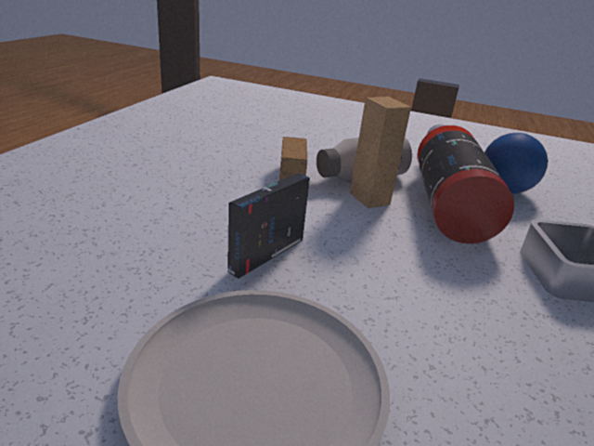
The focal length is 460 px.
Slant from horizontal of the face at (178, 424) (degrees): 0 degrees
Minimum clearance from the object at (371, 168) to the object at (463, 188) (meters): 0.03 m
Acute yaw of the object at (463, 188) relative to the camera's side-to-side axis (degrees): 83 degrees
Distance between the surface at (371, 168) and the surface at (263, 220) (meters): 0.15 m
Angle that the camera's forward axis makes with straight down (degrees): 60 degrees
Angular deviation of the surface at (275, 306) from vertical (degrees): 64 degrees
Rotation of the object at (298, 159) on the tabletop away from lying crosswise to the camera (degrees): 90 degrees
